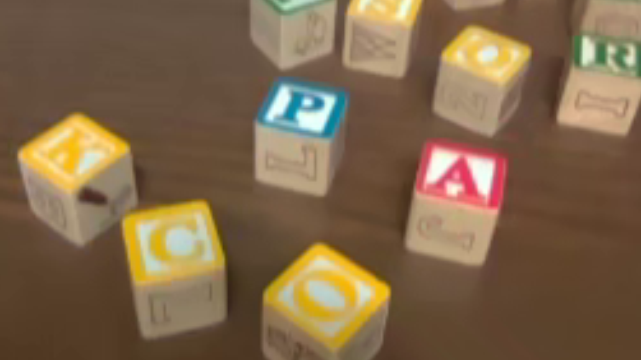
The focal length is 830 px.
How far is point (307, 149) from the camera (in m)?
0.31
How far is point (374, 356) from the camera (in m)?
0.27
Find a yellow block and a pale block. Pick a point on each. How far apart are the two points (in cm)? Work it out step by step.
Yellow block: at (330, 294), depth: about 25.4 cm
Pale block: at (169, 233), depth: about 27.2 cm
Gap in the image plane: about 5.4 cm
Depth gap = 27.2 - 25.4 = 1.8 cm
Straight-line distance = sqrt(gap in the image plane^2 + depth gap^2) = sqrt(5.4^2 + 1.8^2) = 5.7 cm
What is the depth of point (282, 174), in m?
0.33
